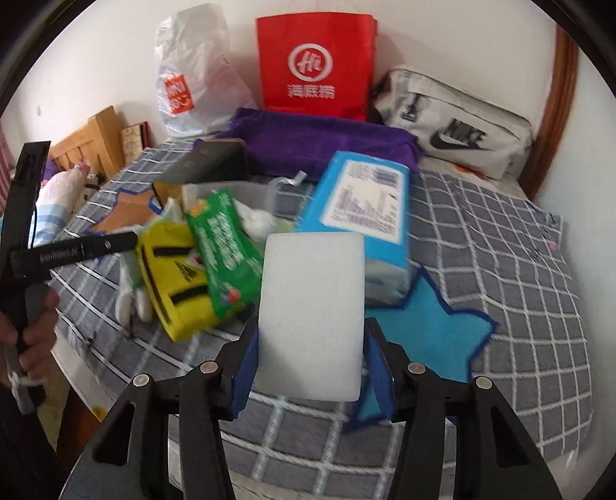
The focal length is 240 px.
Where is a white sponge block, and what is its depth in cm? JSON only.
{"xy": [311, 311], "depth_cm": 10.6}
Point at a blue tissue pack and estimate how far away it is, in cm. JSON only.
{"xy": [362, 193], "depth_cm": 21.1}
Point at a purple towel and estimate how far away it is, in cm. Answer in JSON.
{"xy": [285, 144], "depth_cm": 39.8}
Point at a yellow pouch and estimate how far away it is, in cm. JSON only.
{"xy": [176, 285], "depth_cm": 16.8}
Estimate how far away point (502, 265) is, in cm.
22.6
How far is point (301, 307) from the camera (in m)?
0.11
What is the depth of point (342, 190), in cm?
21.4
